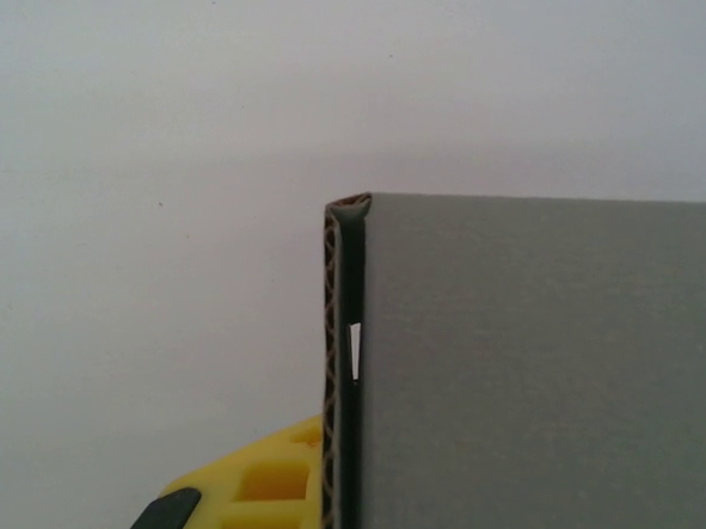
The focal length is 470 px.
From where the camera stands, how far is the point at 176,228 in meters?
0.246

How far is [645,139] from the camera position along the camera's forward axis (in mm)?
341

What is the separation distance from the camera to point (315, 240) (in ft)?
0.840

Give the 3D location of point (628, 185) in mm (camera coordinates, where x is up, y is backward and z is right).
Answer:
(53, -315, 187)

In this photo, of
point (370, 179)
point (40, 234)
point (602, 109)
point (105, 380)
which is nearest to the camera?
point (105, 380)

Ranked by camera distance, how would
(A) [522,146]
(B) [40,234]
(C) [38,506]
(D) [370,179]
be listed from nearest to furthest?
(C) [38,506] → (B) [40,234] → (D) [370,179] → (A) [522,146]

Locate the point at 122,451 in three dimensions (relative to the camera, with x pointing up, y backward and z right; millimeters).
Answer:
(-78, -194, -96)

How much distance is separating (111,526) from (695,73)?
511 millimetres

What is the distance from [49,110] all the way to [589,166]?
342mm

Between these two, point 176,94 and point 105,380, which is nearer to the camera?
point 105,380

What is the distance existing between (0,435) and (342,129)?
0.234m

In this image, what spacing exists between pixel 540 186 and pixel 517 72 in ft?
0.360

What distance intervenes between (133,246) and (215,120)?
96 millimetres

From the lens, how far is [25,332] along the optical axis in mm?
210

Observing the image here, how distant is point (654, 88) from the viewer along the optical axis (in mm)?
371

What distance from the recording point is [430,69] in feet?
1.112

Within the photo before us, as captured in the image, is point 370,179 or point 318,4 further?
point 318,4

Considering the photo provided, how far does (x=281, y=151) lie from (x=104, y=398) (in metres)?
0.163

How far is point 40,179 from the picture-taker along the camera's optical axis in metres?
0.247

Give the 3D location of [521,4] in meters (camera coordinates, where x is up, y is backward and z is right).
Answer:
(0.224, -0.400, 0.145)

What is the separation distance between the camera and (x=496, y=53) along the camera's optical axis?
361mm

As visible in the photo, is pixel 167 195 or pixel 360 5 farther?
pixel 360 5

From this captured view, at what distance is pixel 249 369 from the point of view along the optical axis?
0.714 ft
